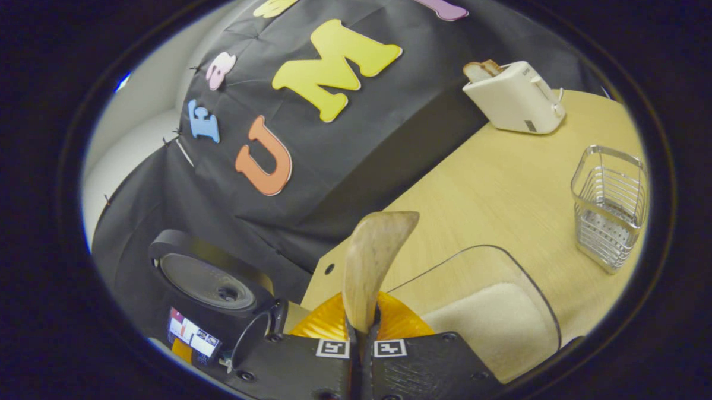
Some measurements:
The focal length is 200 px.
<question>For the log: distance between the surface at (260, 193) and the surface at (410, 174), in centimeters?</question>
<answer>Close to 64.2 centimeters.</answer>
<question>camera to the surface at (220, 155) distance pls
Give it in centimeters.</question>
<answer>75.7 centimeters from the camera.</answer>
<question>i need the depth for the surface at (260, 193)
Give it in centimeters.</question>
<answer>Somewhere near 81.5 centimeters.</answer>
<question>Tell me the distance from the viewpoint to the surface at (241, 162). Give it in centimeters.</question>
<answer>The camera is 74.8 centimeters from the surface at (241, 162).</answer>
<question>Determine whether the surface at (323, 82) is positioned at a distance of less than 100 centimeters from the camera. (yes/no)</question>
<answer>Yes.</answer>
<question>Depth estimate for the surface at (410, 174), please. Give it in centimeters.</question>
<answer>About 60.7 centimeters.</answer>
